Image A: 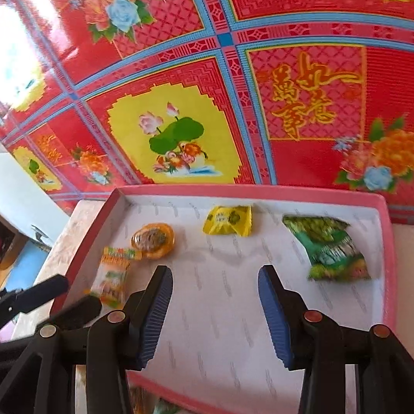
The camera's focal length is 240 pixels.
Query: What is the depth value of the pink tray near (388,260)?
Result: 129 millimeters
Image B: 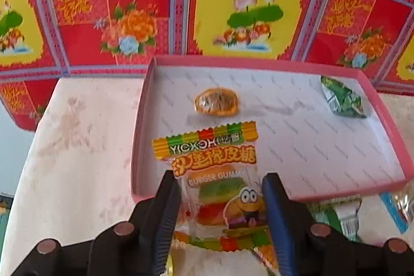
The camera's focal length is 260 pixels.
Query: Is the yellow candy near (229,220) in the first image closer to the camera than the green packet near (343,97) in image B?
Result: Yes
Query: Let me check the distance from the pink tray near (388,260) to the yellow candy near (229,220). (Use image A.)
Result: 133 millimeters
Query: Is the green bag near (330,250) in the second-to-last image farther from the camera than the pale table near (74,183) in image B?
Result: No
